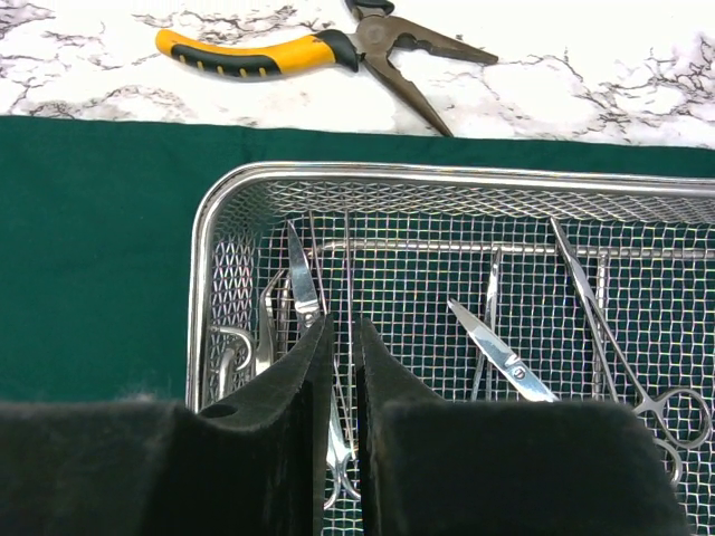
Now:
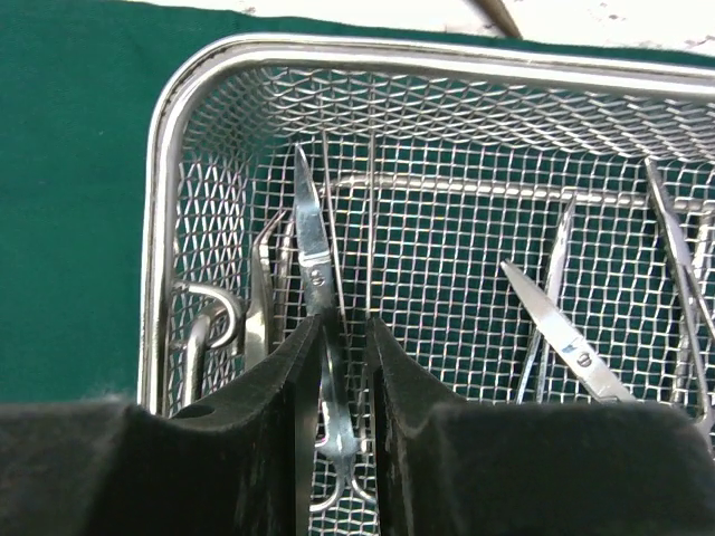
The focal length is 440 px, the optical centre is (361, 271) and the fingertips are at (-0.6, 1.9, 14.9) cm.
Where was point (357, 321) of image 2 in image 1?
[342, 353]
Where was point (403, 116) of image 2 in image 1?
[368, 200]
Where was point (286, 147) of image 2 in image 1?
[282, 223]
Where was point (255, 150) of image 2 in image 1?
[259, 227]
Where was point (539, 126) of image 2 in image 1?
[470, 204]
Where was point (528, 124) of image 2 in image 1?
[462, 203]
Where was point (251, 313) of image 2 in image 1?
[260, 350]
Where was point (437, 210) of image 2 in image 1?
[398, 264]
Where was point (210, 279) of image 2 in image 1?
[230, 324]
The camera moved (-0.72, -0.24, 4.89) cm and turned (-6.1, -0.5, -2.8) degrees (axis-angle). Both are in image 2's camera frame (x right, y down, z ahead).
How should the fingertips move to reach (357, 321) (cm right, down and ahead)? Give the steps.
Same point in image 1: (342, 353)
Lens distortion: small
Corrected for the turn = (342, 353) rotated by (6.1, 0.5, 2.8) degrees = (343, 304)
Disparity in y = 304 − 321 = -17 px
Pixels from centre = 304 − 271 = 33 px
Depth = (focal length × move down − pixels from centre × move ahead) ÷ disparity = (440 × (-0.24) − 33 × 4.89) ÷ (-17) = (-105.6 − 161.37) ÷ (-17) = -266.97 ÷ (-17) = 15.7 cm
Right of the camera = (x − centre x) × depth ÷ focal length = (357 − 361) × 15.7 ÷ 440 = -0.1 cm
Down from the camera = (y − centre y) × depth ÷ focal length = (321 − 271) × 15.7 ÷ 440 = 1.8 cm
From the fingertips = (right, down, depth) − fingertips = (-0.1, 1.8, 15.7) − (-0.6, 1.9, 14.9) = (0.5, -0.1, 0.8) cm
Between the fingers? maybe
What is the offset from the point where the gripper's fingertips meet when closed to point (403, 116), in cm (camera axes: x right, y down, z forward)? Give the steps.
Same point in image 1: (368, 200)
Lens distortion: small
Corrected for the turn = (368, 200) rotated by (6.1, 0.5, 2.8) degrees = (377, 151)
Disparity in y = 151 − 116 = 35 px
Pixels from centre = 151 − 271 = -120 px
Depth = (focal length × move down − pixels from centre × move ahead) ÷ disparity = (440 × (-0.24) − (-120) × 4.89) ÷ 35 = (-105.6 − (-586.8)) ÷ 35 = 481.2 ÷ 35 = 13.7 cm
Right of the camera = (x − centre x) × depth ÷ focal length = (403 − 361) × 13.7 ÷ 440 = 1.3 cm
Down from the camera = (y − centre y) × depth ÷ focal length = (116 − 271) × 13.7 ÷ 440 = -4.8 cm
From the fingertips = (right, down, depth) − fingertips = (1.3, -4.8, 13.7) − (-0.6, 1.9, 14.9) = (1.9, -6.7, -1.2) cm
Between the fingers? no
